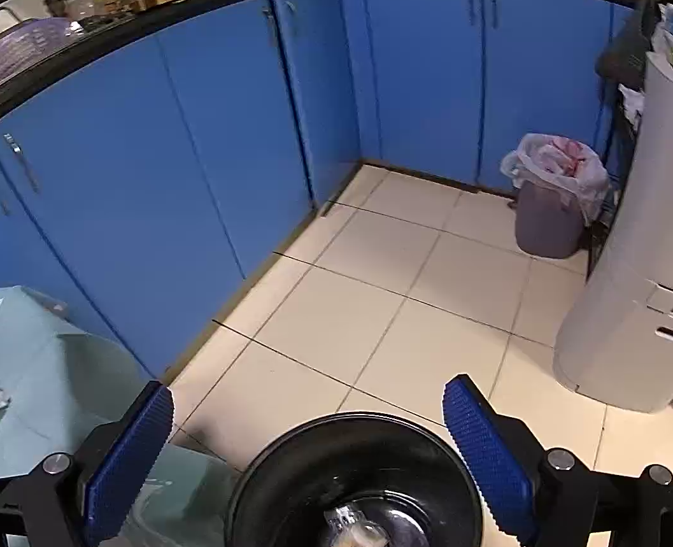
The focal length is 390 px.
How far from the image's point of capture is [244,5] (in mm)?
740

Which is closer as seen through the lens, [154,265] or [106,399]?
[106,399]

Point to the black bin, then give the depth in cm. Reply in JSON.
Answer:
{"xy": [352, 531], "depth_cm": 44.7}

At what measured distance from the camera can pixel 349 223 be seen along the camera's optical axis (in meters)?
1.281

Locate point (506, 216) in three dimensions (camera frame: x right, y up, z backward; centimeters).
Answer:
(57.7, 19.3, -122.9)

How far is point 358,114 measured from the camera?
1.348m

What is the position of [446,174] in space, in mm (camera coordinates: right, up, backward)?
(399, 353, -1340)

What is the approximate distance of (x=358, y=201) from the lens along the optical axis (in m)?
1.356

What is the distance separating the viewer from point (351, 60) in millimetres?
1199

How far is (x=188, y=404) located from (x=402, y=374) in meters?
0.519

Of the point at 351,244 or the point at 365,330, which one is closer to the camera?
the point at 365,330

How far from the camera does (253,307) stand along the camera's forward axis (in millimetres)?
1072

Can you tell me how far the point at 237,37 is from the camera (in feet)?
2.506

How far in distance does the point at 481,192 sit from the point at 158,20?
1158 mm

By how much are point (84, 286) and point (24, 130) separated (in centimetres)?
31.7

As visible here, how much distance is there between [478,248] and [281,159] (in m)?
0.639

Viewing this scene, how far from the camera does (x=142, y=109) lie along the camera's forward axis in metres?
0.628

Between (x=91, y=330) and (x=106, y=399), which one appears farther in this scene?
(x=91, y=330)
